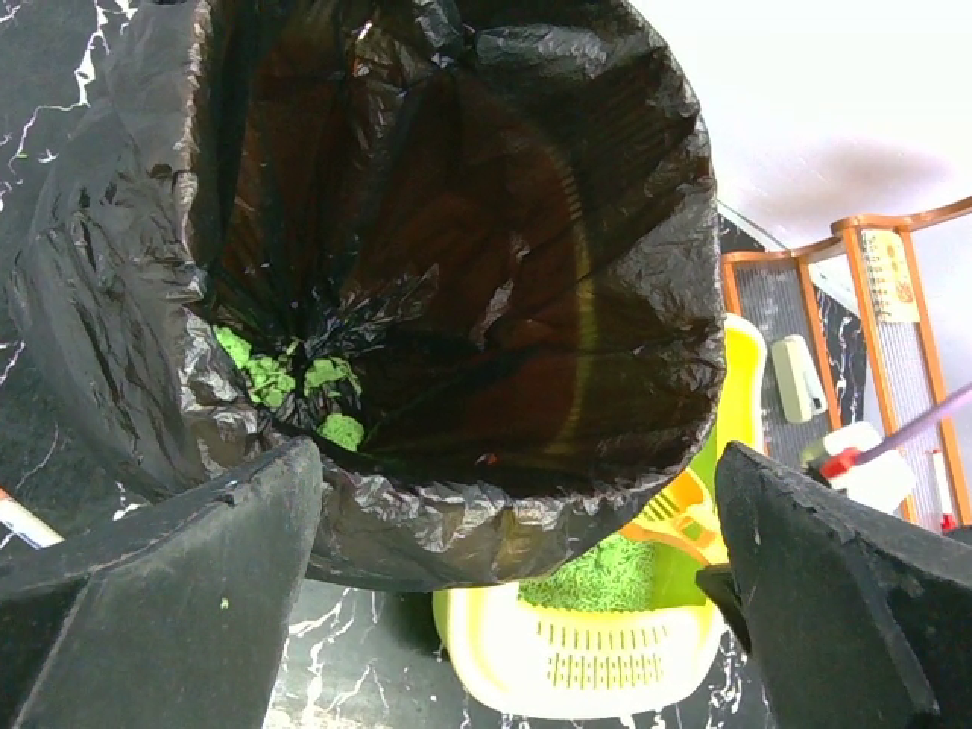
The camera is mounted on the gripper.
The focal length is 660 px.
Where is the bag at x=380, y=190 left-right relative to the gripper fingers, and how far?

Left: 3.4in

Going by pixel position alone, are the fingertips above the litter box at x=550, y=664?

Yes

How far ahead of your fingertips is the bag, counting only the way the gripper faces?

10.0in

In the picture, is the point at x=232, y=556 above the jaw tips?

No

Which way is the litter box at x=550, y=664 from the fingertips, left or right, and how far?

Right: 0.8in

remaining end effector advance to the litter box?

2.4in

